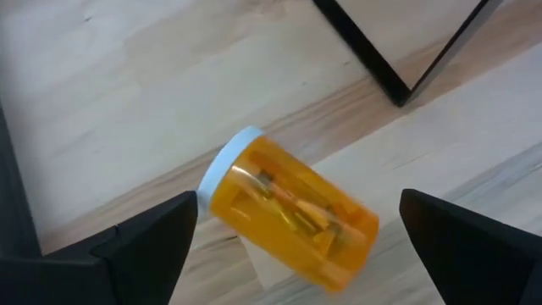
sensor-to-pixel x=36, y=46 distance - 18.6 cm
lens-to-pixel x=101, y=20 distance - 18.5 cm
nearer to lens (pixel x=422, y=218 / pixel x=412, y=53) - Pixel x=422, y=218
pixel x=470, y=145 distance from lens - 13.8 cm
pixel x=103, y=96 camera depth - 17.1 cm
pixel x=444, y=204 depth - 8.9 cm
